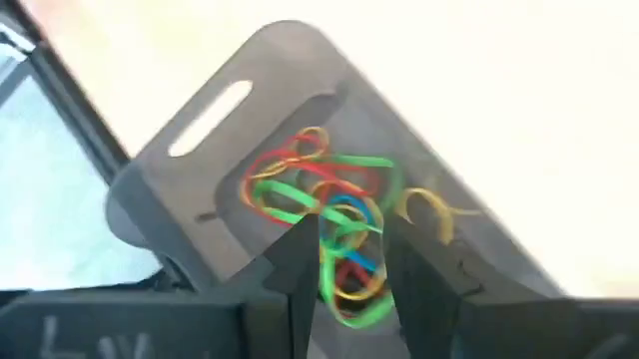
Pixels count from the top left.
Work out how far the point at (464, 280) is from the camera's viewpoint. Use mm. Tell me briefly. Along the camera's viewing axis, the point at (464, 280) is 63 mm out.
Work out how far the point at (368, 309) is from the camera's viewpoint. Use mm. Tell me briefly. Along the camera's viewing axis, the point at (368, 309) is 184 mm out.
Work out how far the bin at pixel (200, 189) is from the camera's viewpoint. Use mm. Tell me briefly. Along the camera's viewing axis, the bin at pixel (200, 189) is 221 mm out.
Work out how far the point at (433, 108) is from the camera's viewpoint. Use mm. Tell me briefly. Along the camera's viewing axis, the point at (433, 108) is 197 mm out.
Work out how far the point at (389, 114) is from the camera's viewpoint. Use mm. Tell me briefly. Along the camera's viewing axis, the point at (389, 114) is 203 mm out.
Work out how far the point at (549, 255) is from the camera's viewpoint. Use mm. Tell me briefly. Along the camera's viewing axis, the point at (549, 255) is 185 mm out.
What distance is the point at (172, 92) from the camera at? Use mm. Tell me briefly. Looking through the camera, the point at (172, 92) is about 237 mm away.
